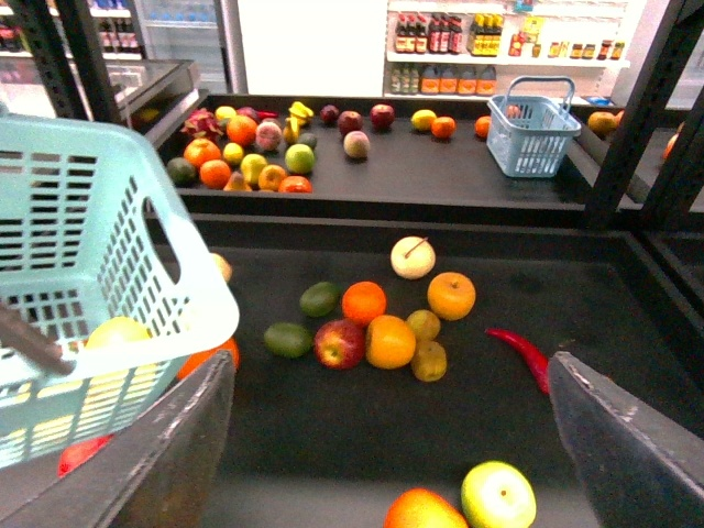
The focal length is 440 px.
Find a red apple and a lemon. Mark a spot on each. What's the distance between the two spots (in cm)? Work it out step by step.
Red apple: pixel (341, 340), depth ≈ 66.7 cm
Lemon: pixel (424, 118), depth ≈ 158.3 cm
Difference across the image ≈ 71.2 cm
Depth difference = 158.3 - 66.7 = 91.6 cm
Straight-line distance = √(difference across the image² + depth difference²) = √(71.2² + 91.6²) = 116.0 cm
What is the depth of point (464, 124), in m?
1.680
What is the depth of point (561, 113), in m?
1.405
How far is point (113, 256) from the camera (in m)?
0.513
